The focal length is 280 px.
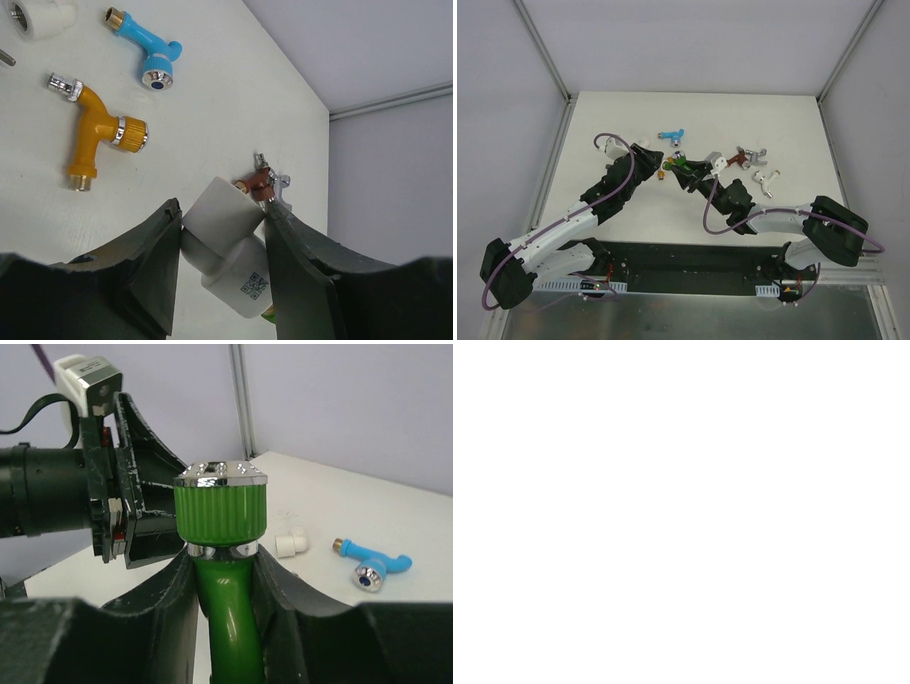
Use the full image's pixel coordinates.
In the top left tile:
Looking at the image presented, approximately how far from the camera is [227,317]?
0.431m

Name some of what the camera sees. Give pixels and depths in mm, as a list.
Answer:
- stubby white plastic pipe fitting (227, 259): 129 mm
- orange faucet (99, 127): 280 mm
- blue plastic faucet (150, 51): 351 mm

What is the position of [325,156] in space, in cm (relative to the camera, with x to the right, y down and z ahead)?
(28.9, -5.2, 82.6)

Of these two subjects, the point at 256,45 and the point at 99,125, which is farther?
the point at 256,45

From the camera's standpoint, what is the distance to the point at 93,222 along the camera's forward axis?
0.290 metres

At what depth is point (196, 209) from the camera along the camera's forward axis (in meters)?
0.135

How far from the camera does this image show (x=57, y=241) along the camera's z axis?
263 mm

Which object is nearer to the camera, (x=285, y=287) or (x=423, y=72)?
(x=285, y=287)

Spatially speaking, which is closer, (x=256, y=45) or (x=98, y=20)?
(x=98, y=20)

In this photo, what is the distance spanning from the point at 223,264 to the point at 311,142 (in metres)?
0.684

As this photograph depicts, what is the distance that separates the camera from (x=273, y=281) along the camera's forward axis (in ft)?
0.390

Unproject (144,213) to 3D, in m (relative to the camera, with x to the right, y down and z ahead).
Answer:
(-0.102, 0.048, 0.339)

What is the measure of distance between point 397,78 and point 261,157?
483mm

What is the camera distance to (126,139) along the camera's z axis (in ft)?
0.972

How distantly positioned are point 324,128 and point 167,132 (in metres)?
0.604

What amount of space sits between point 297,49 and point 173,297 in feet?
2.282

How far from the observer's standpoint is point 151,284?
0.082 meters

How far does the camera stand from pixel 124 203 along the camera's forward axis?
320 millimetres
